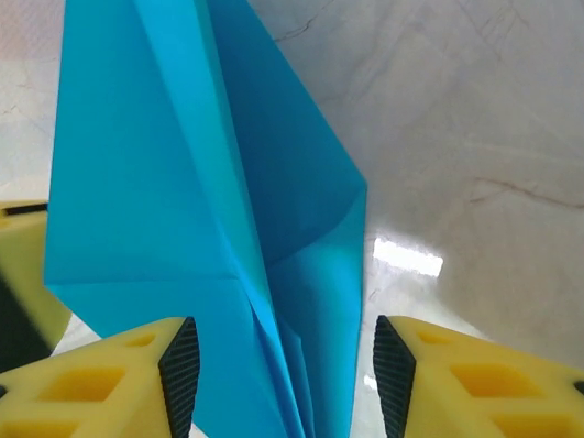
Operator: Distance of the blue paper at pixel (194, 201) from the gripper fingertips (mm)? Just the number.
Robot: 46
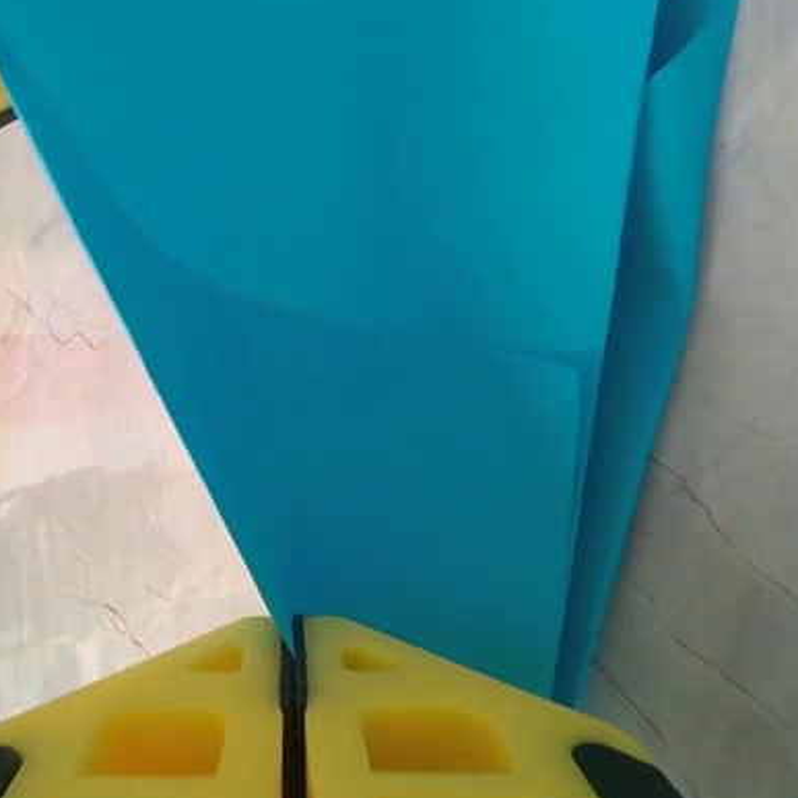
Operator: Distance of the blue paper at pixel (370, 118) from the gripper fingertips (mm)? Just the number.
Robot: 62
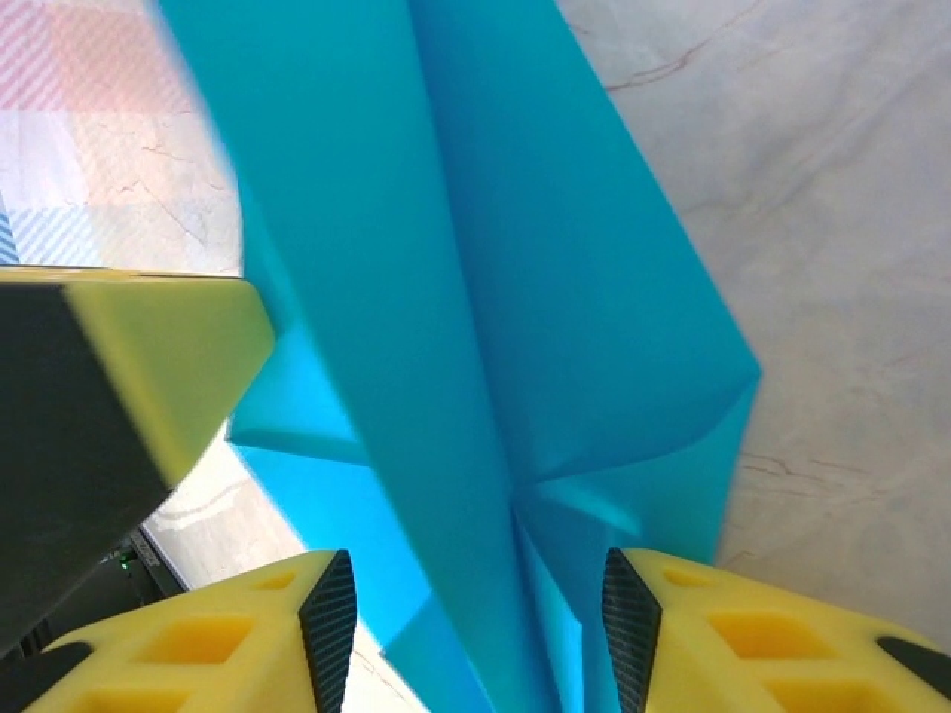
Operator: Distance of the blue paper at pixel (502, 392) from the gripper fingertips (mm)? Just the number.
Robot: 33
